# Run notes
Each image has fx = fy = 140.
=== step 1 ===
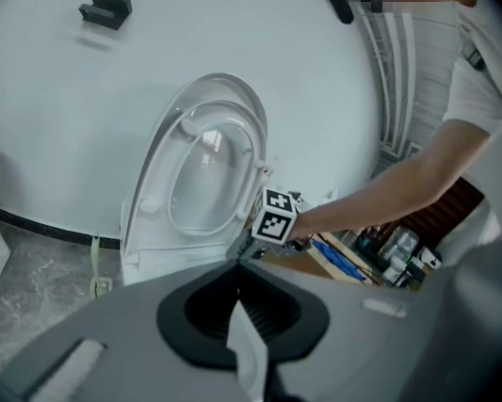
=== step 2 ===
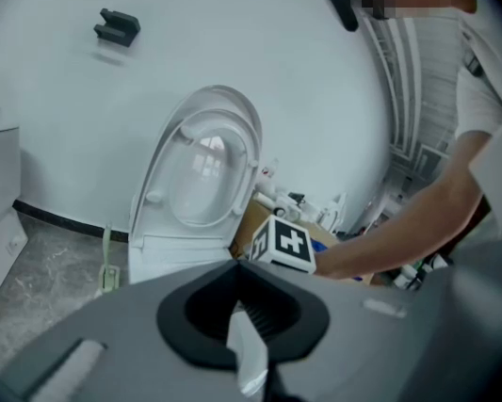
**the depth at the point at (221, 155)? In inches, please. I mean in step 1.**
approximately 16.3 inches

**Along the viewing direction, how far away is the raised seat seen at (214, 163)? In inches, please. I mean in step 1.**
approximately 16.1 inches

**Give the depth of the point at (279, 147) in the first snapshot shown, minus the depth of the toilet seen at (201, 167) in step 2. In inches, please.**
17.9 inches

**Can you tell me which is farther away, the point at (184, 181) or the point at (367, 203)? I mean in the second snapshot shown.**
the point at (367, 203)

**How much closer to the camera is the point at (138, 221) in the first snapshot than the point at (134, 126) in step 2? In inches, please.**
7.1 inches

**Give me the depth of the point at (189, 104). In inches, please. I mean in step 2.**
approximately 12.5 inches

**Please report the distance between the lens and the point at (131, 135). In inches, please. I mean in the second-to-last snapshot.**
approximately 16.0 inches

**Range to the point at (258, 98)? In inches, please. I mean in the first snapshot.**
approximately 15.0 inches

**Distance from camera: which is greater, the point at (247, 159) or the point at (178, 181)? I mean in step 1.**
the point at (247, 159)

